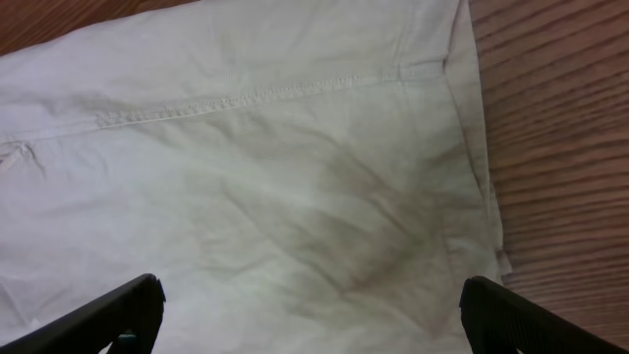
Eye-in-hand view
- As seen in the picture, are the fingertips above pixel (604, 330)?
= yes
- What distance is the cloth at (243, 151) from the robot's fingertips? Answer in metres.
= 0.182
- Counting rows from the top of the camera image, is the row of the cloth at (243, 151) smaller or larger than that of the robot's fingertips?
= smaller
